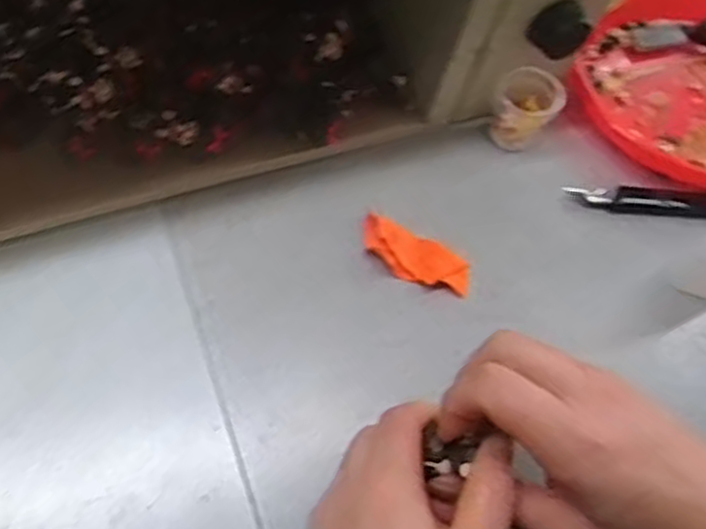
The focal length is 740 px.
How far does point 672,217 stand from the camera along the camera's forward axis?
1.632 ft

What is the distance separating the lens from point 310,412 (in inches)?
15.67

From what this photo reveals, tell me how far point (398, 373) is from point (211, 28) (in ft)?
0.852

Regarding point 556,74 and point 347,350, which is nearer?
point 347,350

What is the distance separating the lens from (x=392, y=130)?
494mm

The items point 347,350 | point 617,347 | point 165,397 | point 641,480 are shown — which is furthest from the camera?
point 617,347

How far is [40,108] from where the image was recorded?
43.7cm

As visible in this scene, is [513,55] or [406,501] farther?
[513,55]

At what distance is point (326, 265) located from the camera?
0.441m

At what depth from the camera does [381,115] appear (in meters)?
0.496

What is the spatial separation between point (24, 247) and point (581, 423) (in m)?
0.298

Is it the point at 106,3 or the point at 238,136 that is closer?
the point at 238,136

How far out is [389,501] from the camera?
1.056 ft

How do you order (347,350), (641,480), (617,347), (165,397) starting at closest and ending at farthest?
1. (641,480)
2. (165,397)
3. (347,350)
4. (617,347)

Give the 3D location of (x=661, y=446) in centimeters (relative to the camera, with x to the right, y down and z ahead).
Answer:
(12.0, 7.3, 32.5)

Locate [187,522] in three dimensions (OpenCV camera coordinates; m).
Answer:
(-0.082, 0.127, 0.356)

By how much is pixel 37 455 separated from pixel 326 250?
19.9cm

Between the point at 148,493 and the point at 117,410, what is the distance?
45mm

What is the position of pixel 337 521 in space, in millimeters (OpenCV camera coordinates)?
(-8, 109, 321)

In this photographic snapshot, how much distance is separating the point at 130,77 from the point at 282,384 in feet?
0.748

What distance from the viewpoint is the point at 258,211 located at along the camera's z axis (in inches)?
17.53

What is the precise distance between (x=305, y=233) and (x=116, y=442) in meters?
0.165

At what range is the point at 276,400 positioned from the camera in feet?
1.301
